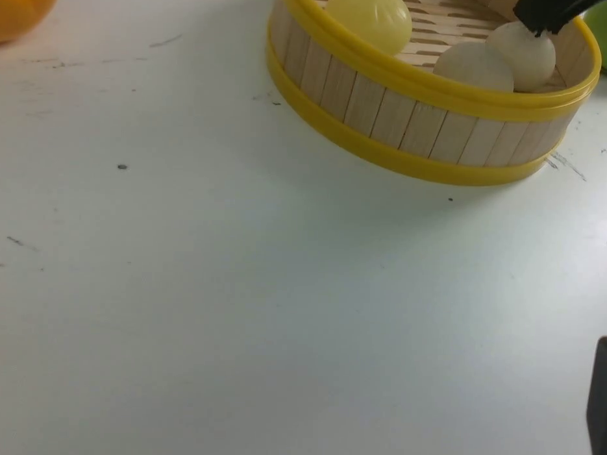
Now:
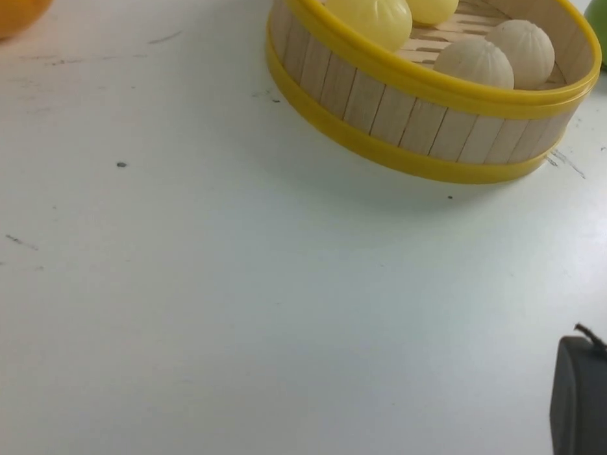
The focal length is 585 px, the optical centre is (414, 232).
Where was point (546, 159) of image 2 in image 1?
[547, 161]
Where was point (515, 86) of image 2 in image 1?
[515, 89]
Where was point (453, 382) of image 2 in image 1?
[454, 384]
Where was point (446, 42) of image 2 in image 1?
[446, 45]
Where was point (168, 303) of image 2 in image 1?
[169, 305]
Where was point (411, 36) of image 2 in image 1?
[411, 39]
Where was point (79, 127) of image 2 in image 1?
[80, 130]
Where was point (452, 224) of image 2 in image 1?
[452, 227]
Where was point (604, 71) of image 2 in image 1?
[603, 74]
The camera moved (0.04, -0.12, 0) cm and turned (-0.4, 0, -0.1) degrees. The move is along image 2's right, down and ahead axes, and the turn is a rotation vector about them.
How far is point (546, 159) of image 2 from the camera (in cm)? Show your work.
Match in image 1: (547, 161)
Lens distortion: small
Corrected for the turn = (547, 161) rotated by (0.4, 0, 0.1) degrees = (547, 157)
Disparity in y = 157 - 159 = -2 px, too small to triangulate
Depth ~ 41.5 cm
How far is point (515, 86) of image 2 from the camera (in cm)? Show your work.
Match in image 1: (515, 89)
Lens distortion: small
Corrected for the turn = (515, 89) rotated by (0.4, 0, 0.1) degrees = (515, 85)
Disparity in y = 85 - 86 = -1 px, too small to triangulate
Depth ~ 39.8 cm
